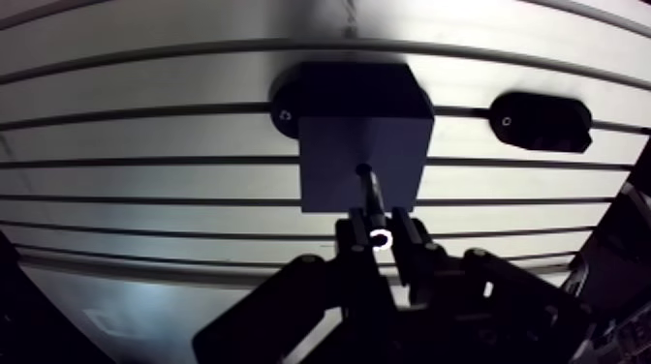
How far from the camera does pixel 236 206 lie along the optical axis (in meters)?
0.342

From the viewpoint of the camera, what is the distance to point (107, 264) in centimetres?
42.4

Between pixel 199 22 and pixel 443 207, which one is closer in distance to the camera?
pixel 199 22

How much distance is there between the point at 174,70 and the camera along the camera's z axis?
0.808 feet

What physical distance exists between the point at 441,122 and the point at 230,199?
199 millimetres

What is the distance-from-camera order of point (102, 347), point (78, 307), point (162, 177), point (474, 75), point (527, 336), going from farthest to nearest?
1. point (102, 347)
2. point (78, 307)
3. point (162, 177)
4. point (474, 75)
5. point (527, 336)

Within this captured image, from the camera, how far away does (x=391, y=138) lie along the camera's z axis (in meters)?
0.202

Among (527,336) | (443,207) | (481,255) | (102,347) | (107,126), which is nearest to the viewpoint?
(527,336)

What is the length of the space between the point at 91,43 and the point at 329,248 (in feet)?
0.965

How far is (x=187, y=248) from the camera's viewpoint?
38.9 centimetres

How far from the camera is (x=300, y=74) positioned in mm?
231

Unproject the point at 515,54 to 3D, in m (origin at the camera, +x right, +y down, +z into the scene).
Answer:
(0.155, -0.100, 0.239)

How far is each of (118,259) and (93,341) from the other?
0.336 m

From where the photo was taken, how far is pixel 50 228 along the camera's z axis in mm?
380

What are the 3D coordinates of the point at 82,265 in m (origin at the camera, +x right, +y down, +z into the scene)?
(-0.309, 0.108, 0.426)

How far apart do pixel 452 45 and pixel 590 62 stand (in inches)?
5.05

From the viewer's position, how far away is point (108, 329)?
542mm

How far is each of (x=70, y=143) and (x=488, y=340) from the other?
0.349m

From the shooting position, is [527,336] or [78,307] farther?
[78,307]

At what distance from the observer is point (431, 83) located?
25.3 cm

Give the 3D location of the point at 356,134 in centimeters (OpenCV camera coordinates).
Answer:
(2.5, -2.8, 20.1)

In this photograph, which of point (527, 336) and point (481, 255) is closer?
point (527, 336)

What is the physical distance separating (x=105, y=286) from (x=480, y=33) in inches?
20.11
